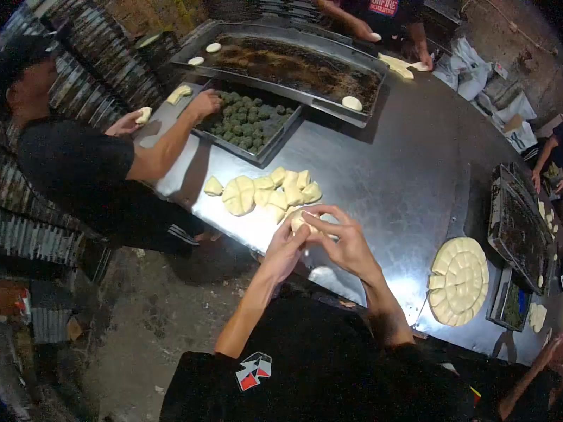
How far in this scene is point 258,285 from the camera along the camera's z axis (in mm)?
382

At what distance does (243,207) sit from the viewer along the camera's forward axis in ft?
1.972

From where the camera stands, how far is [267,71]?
67.4cm

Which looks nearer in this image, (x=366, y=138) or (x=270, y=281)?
(x=270, y=281)

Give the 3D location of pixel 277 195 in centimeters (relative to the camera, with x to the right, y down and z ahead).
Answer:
(-1.1, -4.3, 60.7)

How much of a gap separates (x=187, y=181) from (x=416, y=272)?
30.69 inches

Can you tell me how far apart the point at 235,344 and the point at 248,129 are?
24.28 inches

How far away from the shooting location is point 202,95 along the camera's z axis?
22.80 inches

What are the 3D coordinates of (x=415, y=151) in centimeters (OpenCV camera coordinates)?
(48.0, -21.6, 64.6)

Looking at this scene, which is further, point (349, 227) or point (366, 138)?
point (366, 138)

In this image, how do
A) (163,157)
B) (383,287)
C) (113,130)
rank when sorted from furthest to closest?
(113,130) → (163,157) → (383,287)

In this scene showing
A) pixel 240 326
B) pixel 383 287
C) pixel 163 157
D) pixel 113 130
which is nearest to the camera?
pixel 383 287

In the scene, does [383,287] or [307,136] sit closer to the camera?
[383,287]

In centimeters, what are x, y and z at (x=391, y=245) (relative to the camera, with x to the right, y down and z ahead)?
(32.9, 10.0, 58.0)

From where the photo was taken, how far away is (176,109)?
2.484 feet

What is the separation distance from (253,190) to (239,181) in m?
0.053

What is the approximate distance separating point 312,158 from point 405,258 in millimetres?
424

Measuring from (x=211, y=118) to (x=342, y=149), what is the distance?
0.456 m

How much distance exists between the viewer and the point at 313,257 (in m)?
0.588

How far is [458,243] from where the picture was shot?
537 millimetres

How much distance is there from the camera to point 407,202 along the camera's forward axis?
0.603m

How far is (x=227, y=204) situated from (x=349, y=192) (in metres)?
0.358

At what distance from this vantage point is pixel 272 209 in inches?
24.05
